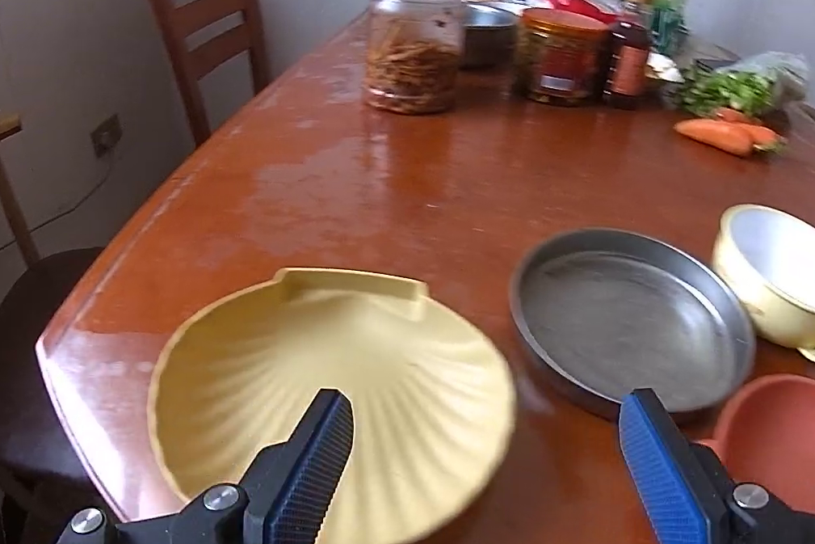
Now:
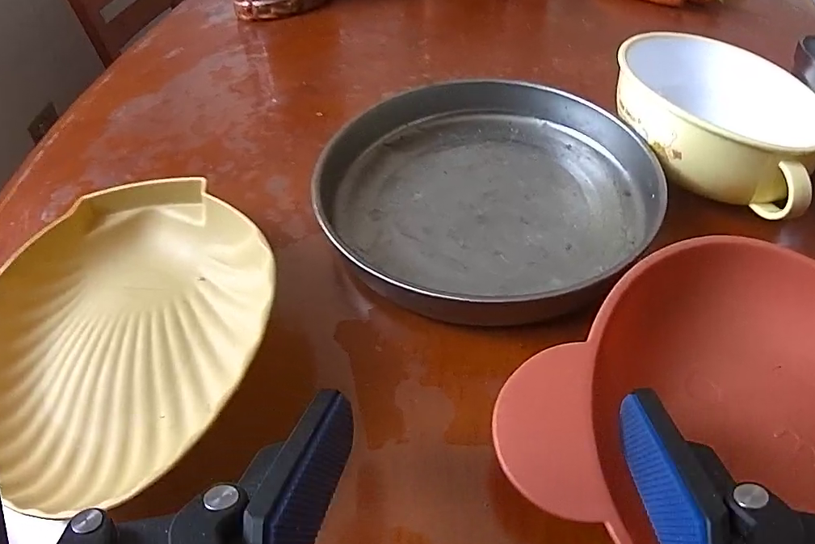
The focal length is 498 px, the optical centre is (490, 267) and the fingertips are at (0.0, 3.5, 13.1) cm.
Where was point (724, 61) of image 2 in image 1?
[793, 236]
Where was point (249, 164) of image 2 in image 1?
[425, 266]
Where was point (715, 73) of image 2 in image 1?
[787, 247]
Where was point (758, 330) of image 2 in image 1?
[806, 442]
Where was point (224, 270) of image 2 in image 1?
[443, 363]
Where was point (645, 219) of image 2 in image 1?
[735, 357]
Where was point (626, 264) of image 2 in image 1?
[730, 391]
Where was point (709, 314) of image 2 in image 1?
[775, 426]
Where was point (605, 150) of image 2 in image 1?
[704, 299]
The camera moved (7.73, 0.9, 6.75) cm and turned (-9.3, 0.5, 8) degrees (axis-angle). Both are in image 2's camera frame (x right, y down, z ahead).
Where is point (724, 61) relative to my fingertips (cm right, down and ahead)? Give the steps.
Match in image 1: (793, 236)
Lens distortion: too large to triangulate
Depth ≈ 24.3 cm
Right of the camera ≈ 13.3 cm
Down from the camera ≈ -11.7 cm
Offset = (right, down, depth) - fingertips = (13.3, -11.7, 24.3) - (0.0, 3.5, 13.1) = (13.3, -15.2, 11.2) cm
Would the fingertips close on that exact spot? no
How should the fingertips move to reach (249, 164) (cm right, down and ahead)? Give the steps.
Match in image 1: (425, 266)
Lens distortion: too large to triangulate
Depth ≈ 22.8 cm
Right of the camera ≈ -12.3 cm
Down from the camera ≈ -5.2 cm
Offset = (right, down, depth) - fingertips = (-12.3, -5.2, 22.8) - (0.0, 3.5, 13.1) = (-12.3, -8.7, 9.7) cm
Would the fingertips close on that exact spot? no
